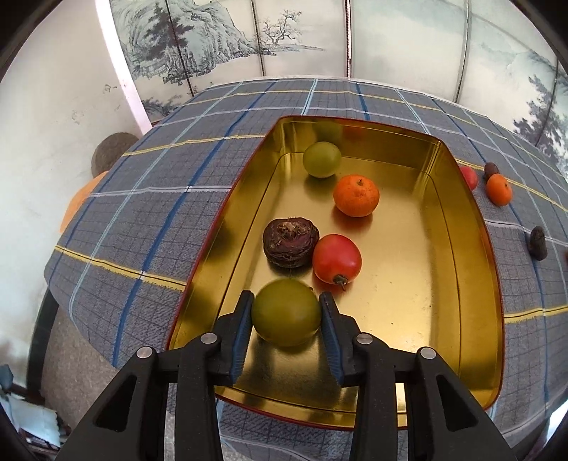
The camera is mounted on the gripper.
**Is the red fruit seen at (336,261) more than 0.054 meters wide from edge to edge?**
no

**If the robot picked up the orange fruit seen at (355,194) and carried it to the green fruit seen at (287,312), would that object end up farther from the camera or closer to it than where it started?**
closer

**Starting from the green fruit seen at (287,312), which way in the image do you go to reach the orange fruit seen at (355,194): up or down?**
up

